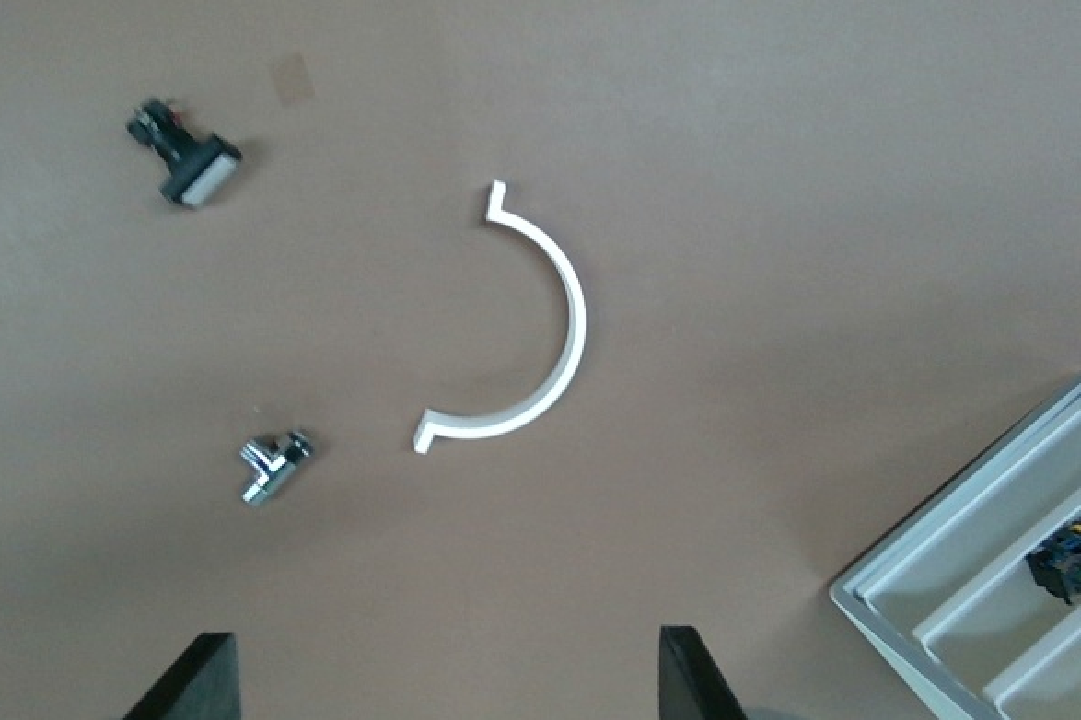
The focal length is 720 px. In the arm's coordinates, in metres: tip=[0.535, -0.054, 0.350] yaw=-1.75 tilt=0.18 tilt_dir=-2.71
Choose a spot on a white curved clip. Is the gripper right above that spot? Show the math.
White curved clip: at (437, 424)
Going straight down, the gripper lands at: (431, 349)
Offset right in the image ≈ 0.002 m
Offset up in the image ≈ -0.051 m
Image right, in the arm's axes = (cos(yaw), sin(yaw)) = (cos(-1.75), sin(-1.75)) = (-0.178, -0.984)
Image up, in the arm's axes = (-sin(yaw), cos(yaw)) = (0.984, -0.178)
Move = offset right × image right + offset up × image up = 0.002 × (-0.178, -0.984) + (-0.051) × (0.984, -0.178) = (-0.051, 0.007) m
New position = tip + move = (0.535, -0.054) + (-0.051, 0.007) = (0.484, -0.047) m
Length of the move = √((-0.051)² + 0.007²) = 0.051 m
Lined up (within 0.02 m)? 0.051 ≥ 0.02, so no
